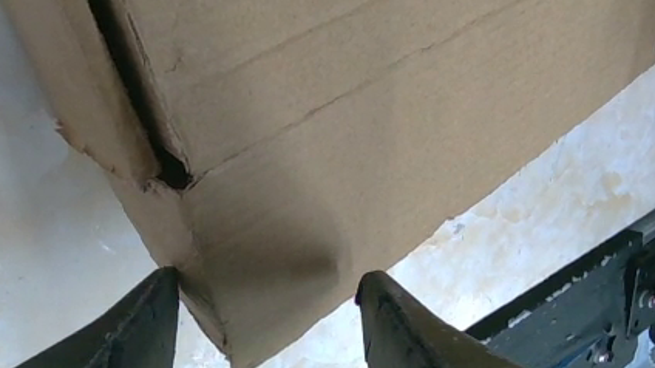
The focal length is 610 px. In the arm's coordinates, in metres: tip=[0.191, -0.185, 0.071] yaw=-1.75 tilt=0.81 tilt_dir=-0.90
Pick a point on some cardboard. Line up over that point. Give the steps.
Cardboard: pixel (308, 44)
Where the gripper would land: (277, 285)
Error right in the picture ≈ 0.003 m
Error up in the picture ≈ 0.057 m
Picture right, in the arm's axes = (cos(yaw), sin(yaw)) = (cos(-1.75), sin(-1.75)) = (-0.178, -0.984)
Picture up, in the arm's axes = (-sin(yaw), cos(yaw)) = (0.984, -0.178)
Move = error right * picture right + error up * picture up = 0.003 * (-0.178, -0.984) + 0.057 * (0.984, -0.178) = (0.056, -0.013) m
Target = tip + move = (0.191, -0.185) + (0.056, -0.013) = (0.247, -0.198) m
Distance to move = sqrt(0.056^2 + (-0.013)^2) = 0.057 m
Already lined up (within 0.02 m)? 0.057 >= 0.02, so no
